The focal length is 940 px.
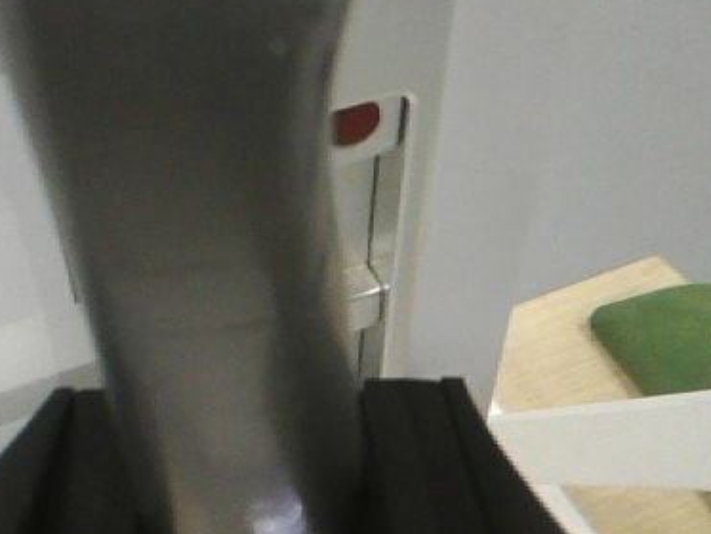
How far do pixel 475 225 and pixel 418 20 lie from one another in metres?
0.065

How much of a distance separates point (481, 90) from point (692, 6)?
197.2 cm

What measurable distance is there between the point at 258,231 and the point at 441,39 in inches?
5.19

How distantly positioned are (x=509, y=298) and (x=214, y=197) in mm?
201

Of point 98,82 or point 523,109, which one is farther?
point 523,109

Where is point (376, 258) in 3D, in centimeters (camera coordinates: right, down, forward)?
(0.5, -0.2, 24.6)

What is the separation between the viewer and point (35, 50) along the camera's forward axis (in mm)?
58

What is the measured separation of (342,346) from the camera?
8.8 centimetres

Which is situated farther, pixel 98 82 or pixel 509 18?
pixel 509 18

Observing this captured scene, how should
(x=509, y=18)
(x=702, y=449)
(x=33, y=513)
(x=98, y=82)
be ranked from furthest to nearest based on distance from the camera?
(x=702, y=449) > (x=509, y=18) > (x=33, y=513) > (x=98, y=82)

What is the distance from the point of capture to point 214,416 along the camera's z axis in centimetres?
8.3

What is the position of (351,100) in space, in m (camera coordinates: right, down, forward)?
(-0.001, -0.035, 0.197)

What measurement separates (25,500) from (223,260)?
0.033 metres

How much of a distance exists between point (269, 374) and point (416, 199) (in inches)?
5.91

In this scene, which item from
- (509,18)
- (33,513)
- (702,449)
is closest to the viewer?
(33,513)

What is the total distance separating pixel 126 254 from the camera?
0.229 ft

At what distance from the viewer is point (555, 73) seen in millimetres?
208

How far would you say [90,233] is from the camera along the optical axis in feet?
0.225

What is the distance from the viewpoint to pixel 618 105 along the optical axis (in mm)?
1756

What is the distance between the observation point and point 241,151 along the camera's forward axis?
65mm

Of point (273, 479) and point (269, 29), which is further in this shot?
point (273, 479)

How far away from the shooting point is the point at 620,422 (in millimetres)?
854

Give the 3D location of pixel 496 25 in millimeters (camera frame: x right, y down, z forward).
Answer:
(28, -49, 193)
